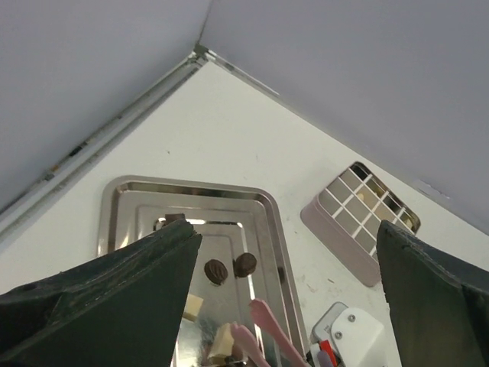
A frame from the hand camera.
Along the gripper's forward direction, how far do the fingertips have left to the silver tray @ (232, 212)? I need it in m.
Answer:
approximately 0.218 meters
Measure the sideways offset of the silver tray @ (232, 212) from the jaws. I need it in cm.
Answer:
9.5 centimeters left
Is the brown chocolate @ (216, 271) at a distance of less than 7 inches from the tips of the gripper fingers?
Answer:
no
